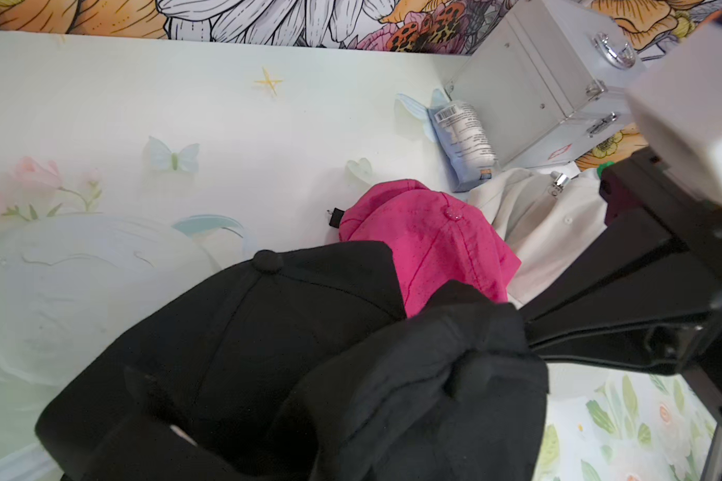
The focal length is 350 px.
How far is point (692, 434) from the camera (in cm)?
51.7
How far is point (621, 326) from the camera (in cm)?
14.4
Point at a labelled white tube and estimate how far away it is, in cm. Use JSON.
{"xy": [462, 138], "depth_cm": 49.1}
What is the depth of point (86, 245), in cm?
25.3
